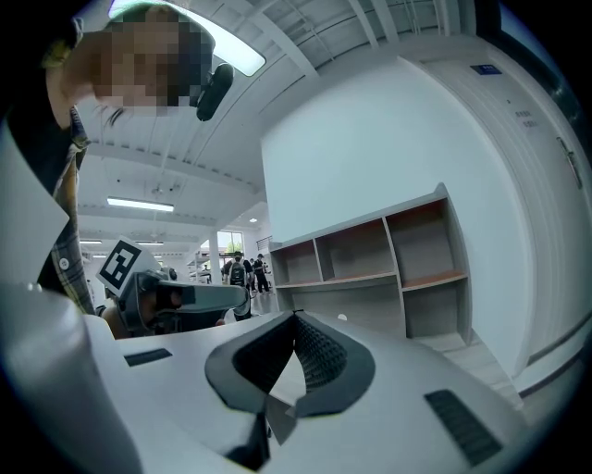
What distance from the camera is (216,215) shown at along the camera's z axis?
11.596ft

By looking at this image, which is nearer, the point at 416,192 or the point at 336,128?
the point at 416,192

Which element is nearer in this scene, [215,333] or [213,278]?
[215,333]

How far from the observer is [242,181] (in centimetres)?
251.6

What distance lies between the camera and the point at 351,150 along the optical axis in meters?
0.681

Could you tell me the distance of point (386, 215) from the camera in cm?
45.9

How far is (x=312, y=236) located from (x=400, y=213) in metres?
0.386

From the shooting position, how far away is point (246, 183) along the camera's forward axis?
8.499 feet

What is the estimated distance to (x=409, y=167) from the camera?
0.504 metres

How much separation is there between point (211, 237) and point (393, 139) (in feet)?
14.927

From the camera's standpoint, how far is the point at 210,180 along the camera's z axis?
6.502 ft

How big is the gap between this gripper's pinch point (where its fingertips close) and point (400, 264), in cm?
63.0

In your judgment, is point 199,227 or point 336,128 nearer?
point 336,128

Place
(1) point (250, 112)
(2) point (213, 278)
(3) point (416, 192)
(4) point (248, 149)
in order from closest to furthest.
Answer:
(3) point (416, 192)
(1) point (250, 112)
(4) point (248, 149)
(2) point (213, 278)

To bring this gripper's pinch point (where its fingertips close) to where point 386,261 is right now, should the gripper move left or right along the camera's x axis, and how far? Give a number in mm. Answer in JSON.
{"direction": "right", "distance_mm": 415}

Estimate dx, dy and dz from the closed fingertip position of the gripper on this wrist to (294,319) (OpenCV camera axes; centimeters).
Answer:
(0.6, 1.1, -0.6)

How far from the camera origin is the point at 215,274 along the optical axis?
3564mm

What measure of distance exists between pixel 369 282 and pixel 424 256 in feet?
0.879

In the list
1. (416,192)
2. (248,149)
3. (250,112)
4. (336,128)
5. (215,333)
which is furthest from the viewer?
(248,149)

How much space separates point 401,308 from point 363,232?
1.215 feet

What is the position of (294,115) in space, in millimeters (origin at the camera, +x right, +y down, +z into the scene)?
(-9, -1075, 972)

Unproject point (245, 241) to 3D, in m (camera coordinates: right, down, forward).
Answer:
(-1.530, 0.064, 4.105)

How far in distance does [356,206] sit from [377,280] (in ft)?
1.216

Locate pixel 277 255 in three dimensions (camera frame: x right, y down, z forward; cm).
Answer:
(-11.6, 10.0, 85.6)

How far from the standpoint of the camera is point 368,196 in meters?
0.624

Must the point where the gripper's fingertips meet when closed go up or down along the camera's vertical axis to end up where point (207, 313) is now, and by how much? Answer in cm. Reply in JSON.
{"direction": "down", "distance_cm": 3.8}

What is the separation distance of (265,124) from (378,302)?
5.886 feet
